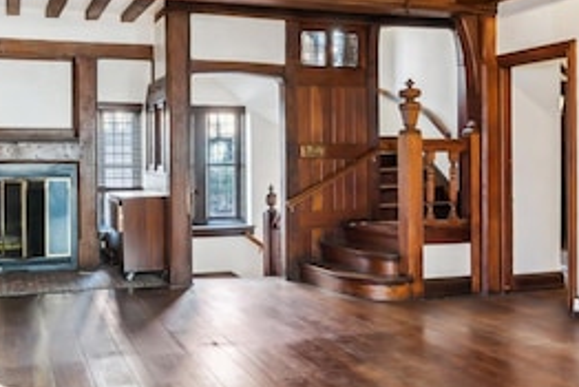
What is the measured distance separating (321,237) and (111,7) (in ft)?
10.7

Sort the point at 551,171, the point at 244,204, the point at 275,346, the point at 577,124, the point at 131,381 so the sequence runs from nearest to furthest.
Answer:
the point at 131,381
the point at 275,346
the point at 577,124
the point at 551,171
the point at 244,204

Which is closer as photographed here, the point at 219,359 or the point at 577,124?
the point at 219,359

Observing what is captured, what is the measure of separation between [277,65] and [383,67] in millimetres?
2952

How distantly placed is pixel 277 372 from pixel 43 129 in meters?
4.51

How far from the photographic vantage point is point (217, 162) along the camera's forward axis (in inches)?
376

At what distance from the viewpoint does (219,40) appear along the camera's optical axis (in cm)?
635

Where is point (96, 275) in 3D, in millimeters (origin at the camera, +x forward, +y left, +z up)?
(6843, 2048, -847)

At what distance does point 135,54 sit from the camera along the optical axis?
7399 mm

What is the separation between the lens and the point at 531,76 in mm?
6402

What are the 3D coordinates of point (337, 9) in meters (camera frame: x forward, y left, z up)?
(6.25, -0.43, 1.75)

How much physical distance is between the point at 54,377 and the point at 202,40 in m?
3.61

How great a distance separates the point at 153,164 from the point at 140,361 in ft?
11.5

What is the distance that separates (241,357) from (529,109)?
12.5 ft

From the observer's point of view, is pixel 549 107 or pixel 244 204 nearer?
pixel 549 107

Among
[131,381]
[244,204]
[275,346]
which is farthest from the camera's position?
[244,204]

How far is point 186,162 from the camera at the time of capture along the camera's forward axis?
6.11 metres

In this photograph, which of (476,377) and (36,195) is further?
(36,195)

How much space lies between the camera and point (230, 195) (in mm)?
9665

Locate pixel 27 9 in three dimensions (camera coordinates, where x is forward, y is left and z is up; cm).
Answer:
(677, 286, 199)

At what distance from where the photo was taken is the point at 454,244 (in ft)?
20.8

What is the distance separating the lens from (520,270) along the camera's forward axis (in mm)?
6517

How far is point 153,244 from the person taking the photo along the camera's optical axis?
254 inches
